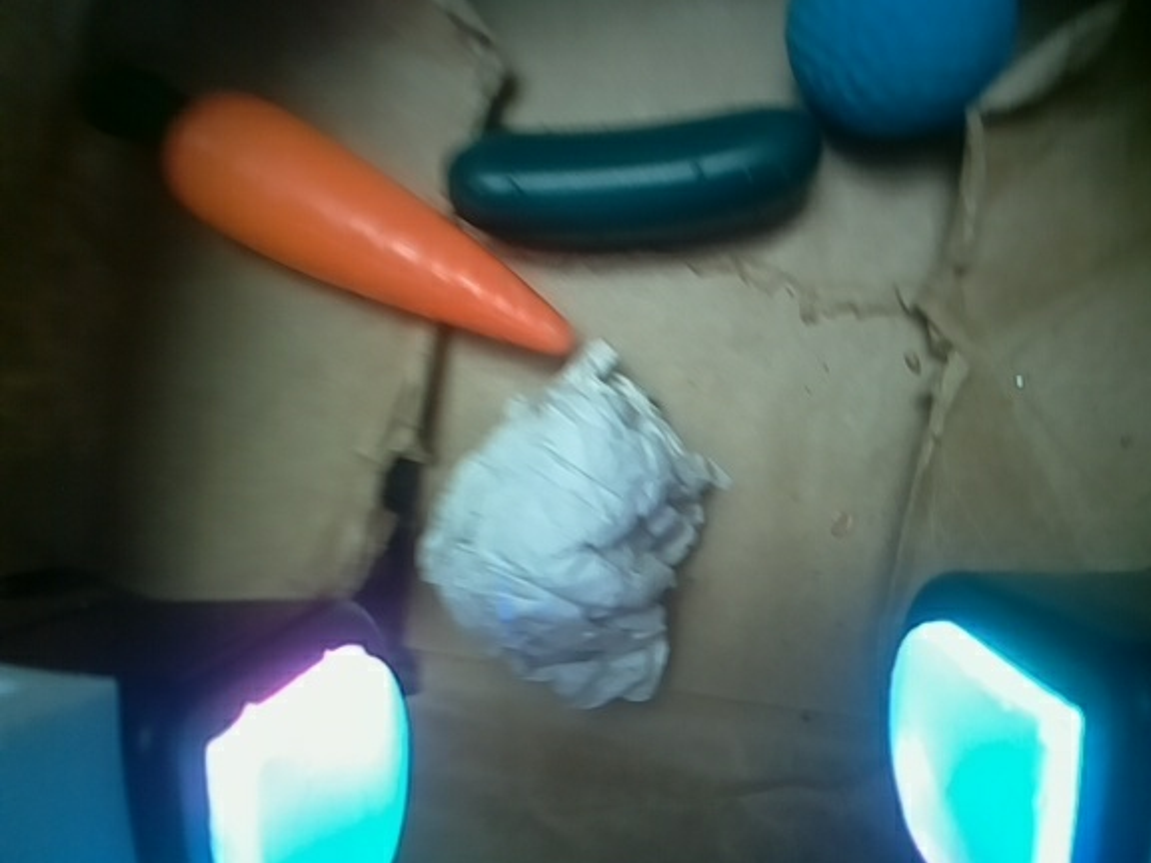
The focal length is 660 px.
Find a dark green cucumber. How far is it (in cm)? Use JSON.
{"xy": [636, 172], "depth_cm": 12.2}
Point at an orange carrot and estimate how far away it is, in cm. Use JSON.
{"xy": [352, 220], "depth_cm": 12.6}
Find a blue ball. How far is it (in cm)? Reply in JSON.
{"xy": [900, 20], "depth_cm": 10.5}
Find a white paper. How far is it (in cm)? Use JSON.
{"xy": [568, 532], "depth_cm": 9.7}
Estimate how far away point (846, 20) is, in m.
0.108
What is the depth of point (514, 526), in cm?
9.9
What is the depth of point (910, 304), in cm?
13.2
